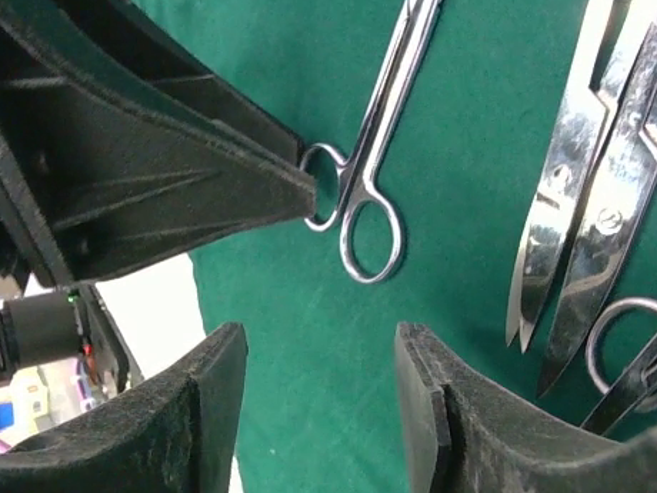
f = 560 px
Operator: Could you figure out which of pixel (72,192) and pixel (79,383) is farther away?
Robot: Pixel (79,383).
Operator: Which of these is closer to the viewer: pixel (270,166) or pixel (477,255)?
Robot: Pixel (477,255).
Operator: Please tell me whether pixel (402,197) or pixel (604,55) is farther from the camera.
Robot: Pixel (402,197).
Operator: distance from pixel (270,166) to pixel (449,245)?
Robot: Approx. 6.0 cm.
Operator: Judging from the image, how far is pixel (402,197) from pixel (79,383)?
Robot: Approx. 52.7 cm.
